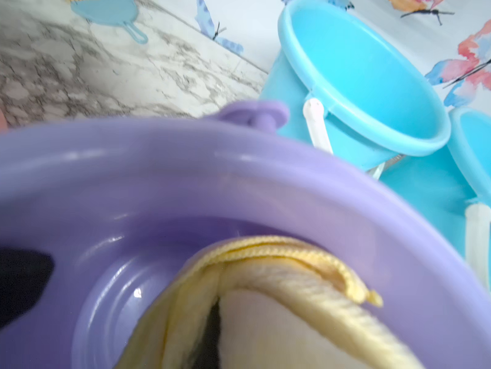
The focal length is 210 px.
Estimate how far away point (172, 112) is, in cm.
34.0
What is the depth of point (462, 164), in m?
0.208
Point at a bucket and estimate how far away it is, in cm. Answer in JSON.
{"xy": [336, 63], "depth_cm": 29.5}
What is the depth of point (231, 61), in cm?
46.2
